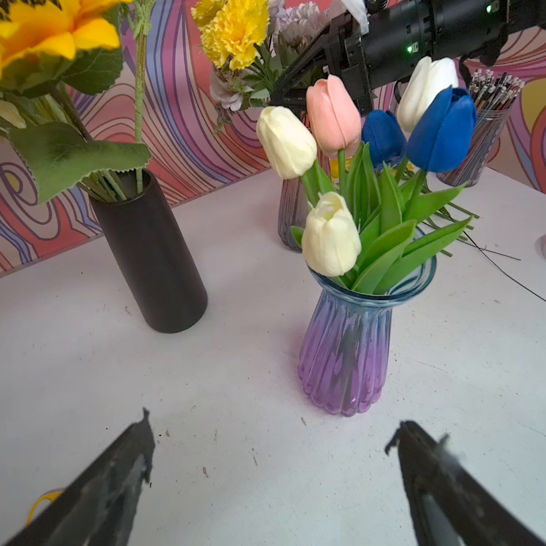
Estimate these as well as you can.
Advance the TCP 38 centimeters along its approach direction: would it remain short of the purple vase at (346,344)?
No

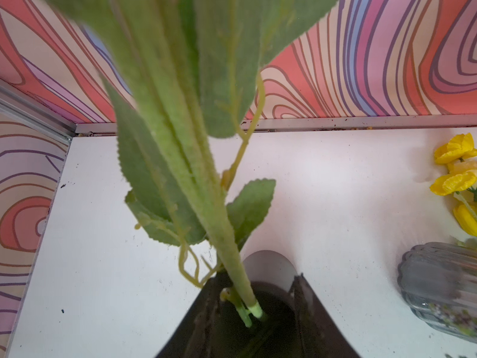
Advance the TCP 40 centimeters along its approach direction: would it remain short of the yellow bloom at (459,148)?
No

